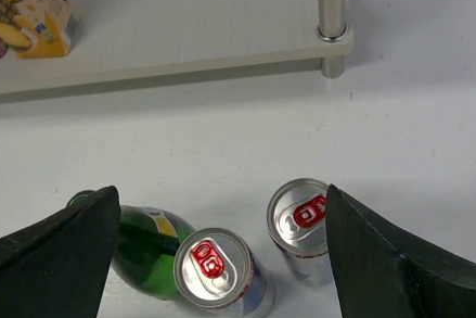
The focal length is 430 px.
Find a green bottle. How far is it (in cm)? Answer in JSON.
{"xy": [151, 232], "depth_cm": 30.1}
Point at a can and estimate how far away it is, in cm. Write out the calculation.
Pixel: (220, 276)
Opposite edges: (209, 310), (243, 241)
Span in pixels = sqrt((243 - 209)^2 + (310 - 241)^2) = 77 px
Actual span ≈ 4.8 cm
Distance from the camera = focal length * actual span / span in pixels = 430 * 4.8 / 77 = 26.8 cm
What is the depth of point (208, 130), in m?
0.474
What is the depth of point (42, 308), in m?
0.093
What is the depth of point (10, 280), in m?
0.080
